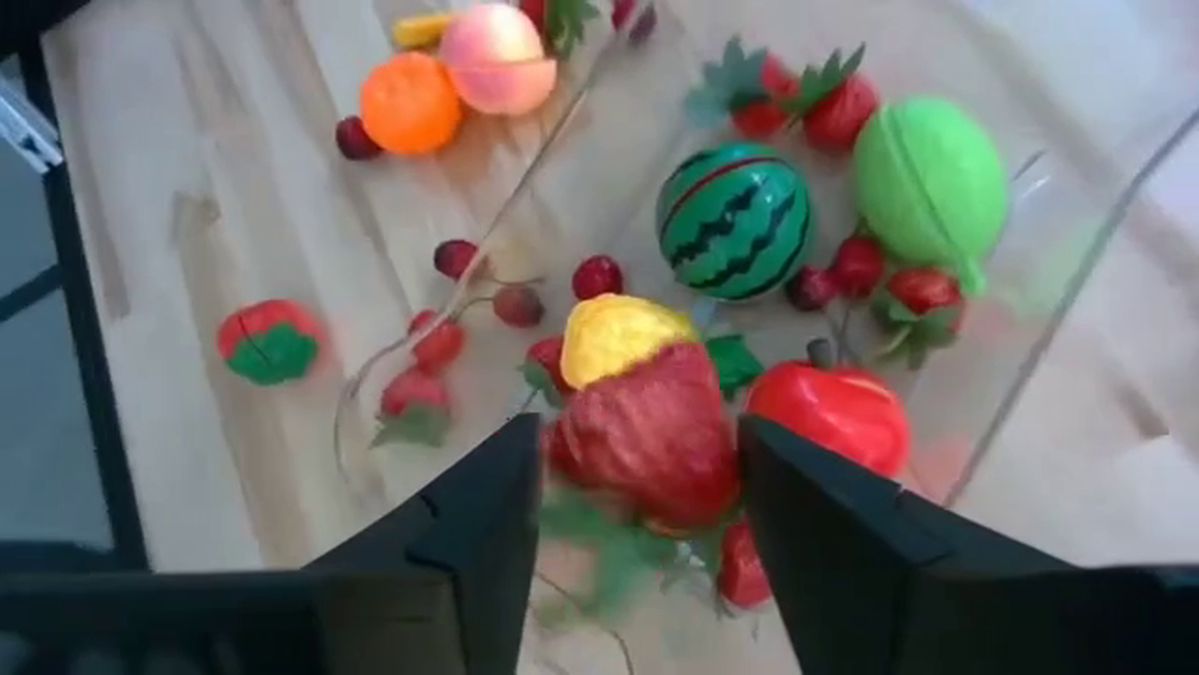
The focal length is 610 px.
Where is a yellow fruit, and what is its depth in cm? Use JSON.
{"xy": [619, 336], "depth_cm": 23.5}
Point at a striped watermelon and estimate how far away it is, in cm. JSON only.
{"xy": [733, 222], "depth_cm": 22.0}
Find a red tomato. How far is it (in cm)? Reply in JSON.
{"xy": [842, 413], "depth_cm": 20.4}
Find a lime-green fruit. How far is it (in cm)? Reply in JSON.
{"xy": [932, 182], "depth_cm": 22.2}
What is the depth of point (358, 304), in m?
0.320
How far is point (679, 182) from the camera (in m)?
0.234
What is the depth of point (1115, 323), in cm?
23.8
